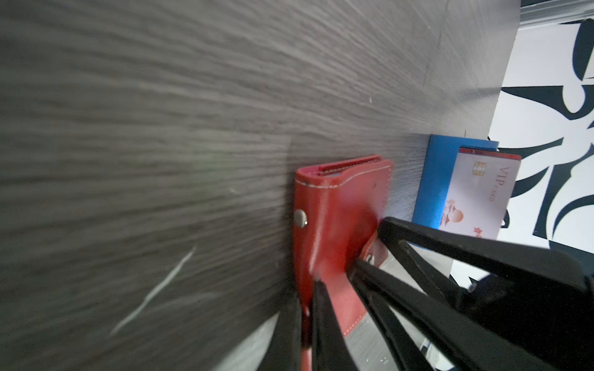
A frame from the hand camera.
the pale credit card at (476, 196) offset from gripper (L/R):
right: 16 cm
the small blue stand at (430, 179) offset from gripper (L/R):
right: 12 cm
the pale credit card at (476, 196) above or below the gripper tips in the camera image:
above
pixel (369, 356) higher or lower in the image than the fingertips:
lower
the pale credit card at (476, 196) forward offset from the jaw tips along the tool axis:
10 cm
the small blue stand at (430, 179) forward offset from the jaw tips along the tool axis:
11 cm
